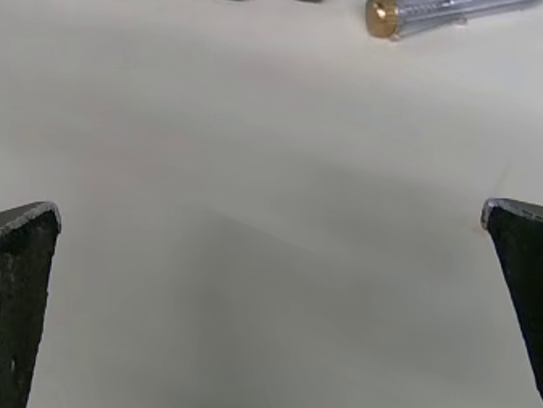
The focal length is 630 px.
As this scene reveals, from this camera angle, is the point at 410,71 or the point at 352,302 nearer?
the point at 352,302

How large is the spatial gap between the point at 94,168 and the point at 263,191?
4.5 cm

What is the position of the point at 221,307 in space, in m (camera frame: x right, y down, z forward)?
(-0.012, 0.023, 0.146)

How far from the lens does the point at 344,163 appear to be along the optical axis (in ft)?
0.544

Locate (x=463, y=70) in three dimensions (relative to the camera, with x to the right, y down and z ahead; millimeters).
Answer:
(53, -38, 182)

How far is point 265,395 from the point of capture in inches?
5.35

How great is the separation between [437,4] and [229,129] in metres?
0.073

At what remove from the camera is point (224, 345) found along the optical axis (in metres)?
0.141

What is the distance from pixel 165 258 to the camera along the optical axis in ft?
0.498

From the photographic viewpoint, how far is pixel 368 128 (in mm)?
172

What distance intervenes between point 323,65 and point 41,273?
115 mm

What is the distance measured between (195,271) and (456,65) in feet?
0.311

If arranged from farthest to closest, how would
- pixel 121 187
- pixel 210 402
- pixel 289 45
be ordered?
pixel 289 45
pixel 121 187
pixel 210 402

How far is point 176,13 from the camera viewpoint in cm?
19.4

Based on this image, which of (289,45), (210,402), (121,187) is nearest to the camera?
(210,402)

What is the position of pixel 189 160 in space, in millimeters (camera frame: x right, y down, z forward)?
(-22, -12, 167)

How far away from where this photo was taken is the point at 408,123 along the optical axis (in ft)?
0.565

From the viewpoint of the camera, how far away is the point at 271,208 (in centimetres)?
16.0

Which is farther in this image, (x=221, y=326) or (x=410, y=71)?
(x=410, y=71)

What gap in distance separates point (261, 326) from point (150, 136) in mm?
62

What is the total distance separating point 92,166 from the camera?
0.165 metres

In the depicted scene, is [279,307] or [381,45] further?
[381,45]

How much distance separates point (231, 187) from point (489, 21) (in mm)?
95
